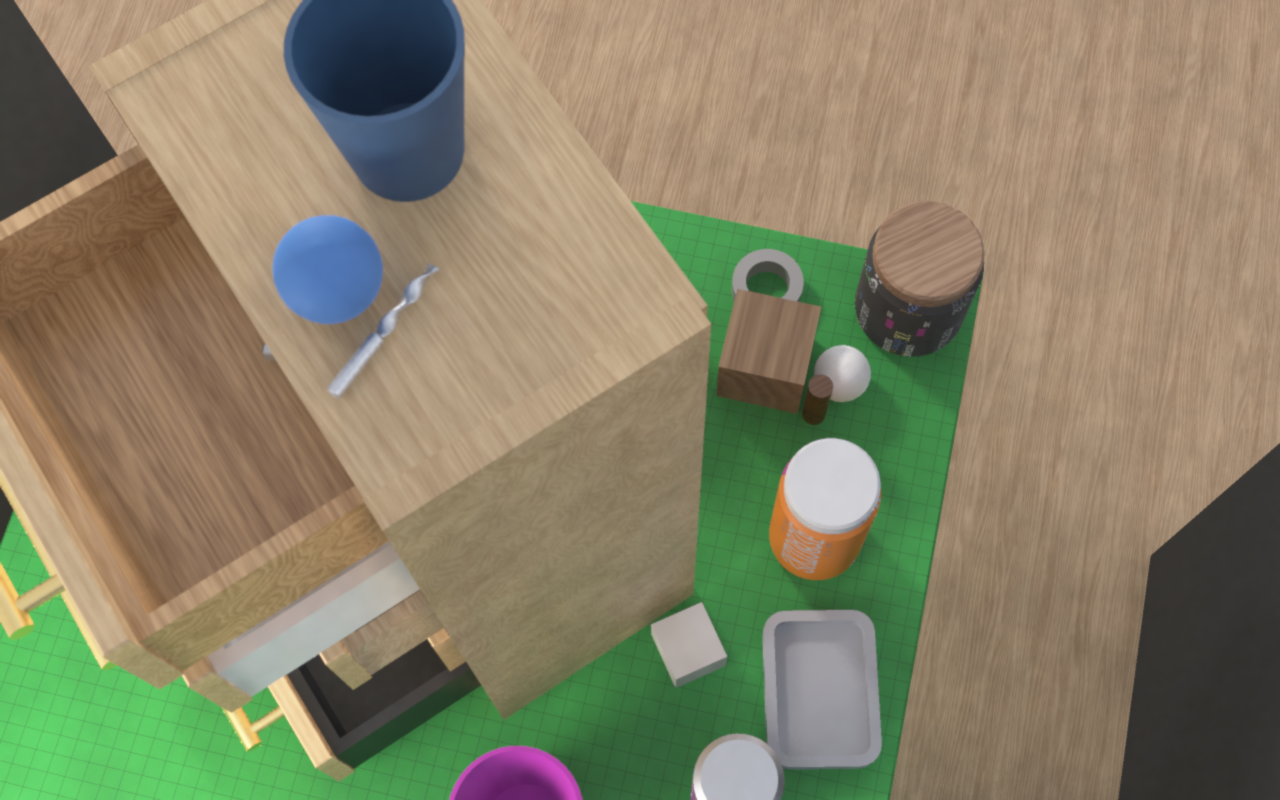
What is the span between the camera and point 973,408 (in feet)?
5.95

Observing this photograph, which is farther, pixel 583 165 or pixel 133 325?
pixel 133 325

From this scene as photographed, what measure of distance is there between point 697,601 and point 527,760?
168 millimetres

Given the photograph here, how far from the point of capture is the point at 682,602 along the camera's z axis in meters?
1.11

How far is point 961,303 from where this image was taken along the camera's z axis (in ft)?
3.57

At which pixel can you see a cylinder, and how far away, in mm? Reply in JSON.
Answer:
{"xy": [817, 399], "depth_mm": 1100}

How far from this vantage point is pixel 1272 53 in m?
1.96

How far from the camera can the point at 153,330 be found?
75.3cm

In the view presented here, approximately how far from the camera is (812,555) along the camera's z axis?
1.05m

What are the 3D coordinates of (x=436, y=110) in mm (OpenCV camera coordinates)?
(-76, -108, 601)

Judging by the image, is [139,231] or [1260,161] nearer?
[139,231]

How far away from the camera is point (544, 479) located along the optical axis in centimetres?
69.1

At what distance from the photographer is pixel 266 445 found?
0.73m

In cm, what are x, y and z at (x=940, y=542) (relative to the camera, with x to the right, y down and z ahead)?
(32.8, 15.5, 176.2)

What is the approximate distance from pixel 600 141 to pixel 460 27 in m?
1.34

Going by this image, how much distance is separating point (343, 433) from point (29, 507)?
131mm

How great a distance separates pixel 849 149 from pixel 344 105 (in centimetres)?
133.3

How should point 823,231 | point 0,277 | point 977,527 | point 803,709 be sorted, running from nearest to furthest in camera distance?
point 0,277 → point 803,709 → point 977,527 → point 823,231

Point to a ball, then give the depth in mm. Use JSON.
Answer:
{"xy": [327, 269], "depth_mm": 617}
